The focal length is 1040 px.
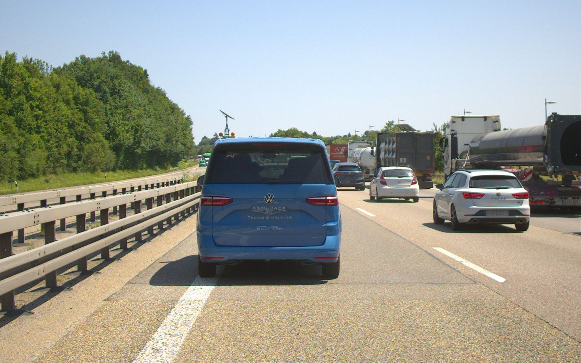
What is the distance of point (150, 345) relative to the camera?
8.74 metres

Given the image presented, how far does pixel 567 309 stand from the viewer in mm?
10989

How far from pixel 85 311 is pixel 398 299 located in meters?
3.51

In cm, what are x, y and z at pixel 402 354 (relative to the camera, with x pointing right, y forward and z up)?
(93, 845, -143)

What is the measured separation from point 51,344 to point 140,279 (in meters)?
4.92

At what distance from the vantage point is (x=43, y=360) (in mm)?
8065

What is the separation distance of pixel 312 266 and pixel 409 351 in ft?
15.7

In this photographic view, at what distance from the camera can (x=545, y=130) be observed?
34.8 m

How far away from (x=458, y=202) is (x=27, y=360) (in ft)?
58.0

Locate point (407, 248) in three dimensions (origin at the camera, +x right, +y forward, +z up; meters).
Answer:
(2.16, 18.80, -1.27)

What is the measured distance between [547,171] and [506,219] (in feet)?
38.7

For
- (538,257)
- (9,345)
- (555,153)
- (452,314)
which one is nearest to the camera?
(9,345)

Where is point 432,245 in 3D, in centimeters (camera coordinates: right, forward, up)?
(273, 1960, -127)

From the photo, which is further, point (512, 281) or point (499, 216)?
point (499, 216)

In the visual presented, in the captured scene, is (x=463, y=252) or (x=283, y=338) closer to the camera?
(x=283, y=338)

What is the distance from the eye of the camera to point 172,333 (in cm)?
937

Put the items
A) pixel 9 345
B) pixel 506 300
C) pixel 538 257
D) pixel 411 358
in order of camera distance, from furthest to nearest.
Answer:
pixel 538 257
pixel 506 300
pixel 9 345
pixel 411 358

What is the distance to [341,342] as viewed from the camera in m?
8.90

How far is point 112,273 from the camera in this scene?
47.7 ft

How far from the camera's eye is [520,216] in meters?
22.8

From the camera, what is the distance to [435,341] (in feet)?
29.7

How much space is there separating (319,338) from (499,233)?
14705 millimetres

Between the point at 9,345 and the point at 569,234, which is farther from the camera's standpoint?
the point at 569,234
